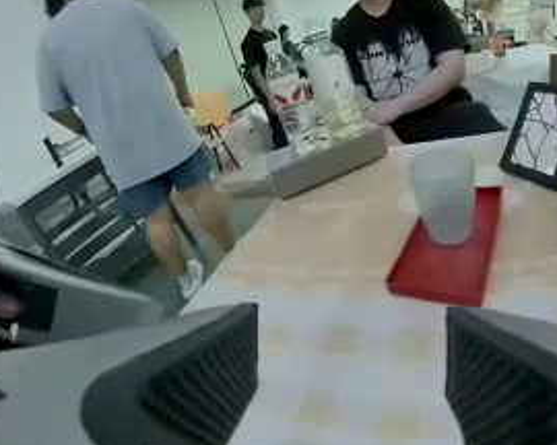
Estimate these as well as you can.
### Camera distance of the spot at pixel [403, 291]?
Approximately 31 cm.

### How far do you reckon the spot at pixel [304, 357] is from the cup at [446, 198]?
Approximately 22 cm.

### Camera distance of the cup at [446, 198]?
Approximately 31 cm.

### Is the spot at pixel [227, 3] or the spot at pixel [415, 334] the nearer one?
The spot at pixel [415, 334].

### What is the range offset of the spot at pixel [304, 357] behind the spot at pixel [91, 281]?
Approximately 16 cm.

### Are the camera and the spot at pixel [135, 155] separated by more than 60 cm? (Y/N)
Y.

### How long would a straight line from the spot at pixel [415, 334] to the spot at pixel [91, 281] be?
Approximately 26 cm.

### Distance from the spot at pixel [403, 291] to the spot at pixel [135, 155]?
Approximately 111 cm.

